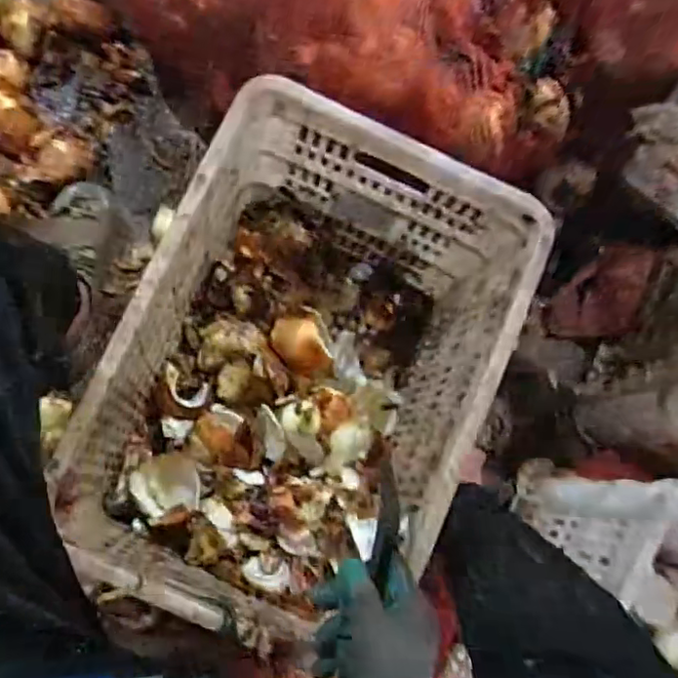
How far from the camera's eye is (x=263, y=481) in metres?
0.719

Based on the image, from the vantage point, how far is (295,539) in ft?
2.312

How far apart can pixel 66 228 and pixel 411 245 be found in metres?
0.486

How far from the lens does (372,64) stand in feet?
2.361

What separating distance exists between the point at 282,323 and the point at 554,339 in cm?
49.8

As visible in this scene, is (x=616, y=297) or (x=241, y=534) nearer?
(x=241, y=534)

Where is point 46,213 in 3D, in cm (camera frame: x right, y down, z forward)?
(-41.9, -17.7, 82.1)

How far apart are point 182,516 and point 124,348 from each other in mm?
259

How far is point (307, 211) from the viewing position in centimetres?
82.4

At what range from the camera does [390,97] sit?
0.725 metres

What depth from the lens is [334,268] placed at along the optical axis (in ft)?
2.971

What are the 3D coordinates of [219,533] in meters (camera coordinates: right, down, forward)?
(-0.147, 0.239, 0.696)

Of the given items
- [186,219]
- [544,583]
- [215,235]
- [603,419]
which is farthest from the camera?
[603,419]

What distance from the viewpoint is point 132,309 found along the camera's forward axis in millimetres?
557

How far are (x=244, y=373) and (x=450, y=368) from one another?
257 mm

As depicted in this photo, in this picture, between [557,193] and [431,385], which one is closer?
[431,385]

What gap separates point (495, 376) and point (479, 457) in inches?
11.34

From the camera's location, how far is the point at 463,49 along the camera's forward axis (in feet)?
2.478

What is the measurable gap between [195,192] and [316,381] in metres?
0.316

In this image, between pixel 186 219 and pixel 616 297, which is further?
pixel 616 297

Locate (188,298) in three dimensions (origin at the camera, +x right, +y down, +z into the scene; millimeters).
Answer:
(-203, -52, 782)

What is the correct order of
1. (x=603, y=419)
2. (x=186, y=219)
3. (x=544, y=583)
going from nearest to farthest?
(x=186, y=219) → (x=544, y=583) → (x=603, y=419)

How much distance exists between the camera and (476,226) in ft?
2.440
